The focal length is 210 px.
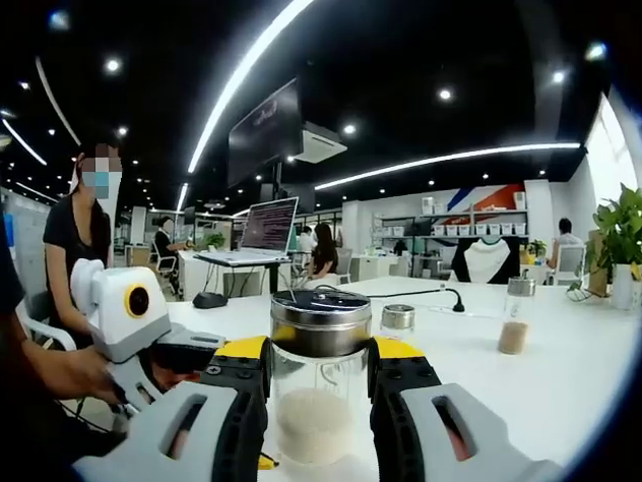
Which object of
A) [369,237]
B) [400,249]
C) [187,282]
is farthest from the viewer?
[369,237]

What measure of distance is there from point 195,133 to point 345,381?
4.10 m

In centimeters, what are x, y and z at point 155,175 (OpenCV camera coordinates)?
(-439.7, -175.7, 427.8)

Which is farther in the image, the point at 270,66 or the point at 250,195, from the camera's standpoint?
the point at 250,195

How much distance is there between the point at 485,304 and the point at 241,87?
122.47 inches

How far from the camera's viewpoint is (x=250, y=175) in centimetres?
90.8

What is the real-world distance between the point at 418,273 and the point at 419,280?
13.122 ft

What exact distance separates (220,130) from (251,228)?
3.08 meters

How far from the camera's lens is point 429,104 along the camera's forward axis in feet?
7.42

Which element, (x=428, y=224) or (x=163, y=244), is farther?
(x=428, y=224)

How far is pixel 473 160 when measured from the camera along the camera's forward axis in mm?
3546

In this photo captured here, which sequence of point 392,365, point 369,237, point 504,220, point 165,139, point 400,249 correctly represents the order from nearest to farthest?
point 392,365 < point 165,139 < point 504,220 < point 400,249 < point 369,237

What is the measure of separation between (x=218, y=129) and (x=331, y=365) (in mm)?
3915

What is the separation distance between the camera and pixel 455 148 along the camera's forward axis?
3.27 m

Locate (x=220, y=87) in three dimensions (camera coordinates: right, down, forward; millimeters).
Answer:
(-1278, -1962, 2008)

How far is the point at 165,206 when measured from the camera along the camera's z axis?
18.324 ft

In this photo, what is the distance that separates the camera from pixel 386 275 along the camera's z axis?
3528 millimetres

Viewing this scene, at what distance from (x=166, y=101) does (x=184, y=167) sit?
7.946 feet

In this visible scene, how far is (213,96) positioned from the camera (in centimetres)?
213.7

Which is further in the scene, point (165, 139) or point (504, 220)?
point (504, 220)

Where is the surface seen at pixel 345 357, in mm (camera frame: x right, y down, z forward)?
(12, 54, 89)

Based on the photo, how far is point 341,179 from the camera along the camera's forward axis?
191.12 inches

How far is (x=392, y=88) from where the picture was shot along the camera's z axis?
2.12m
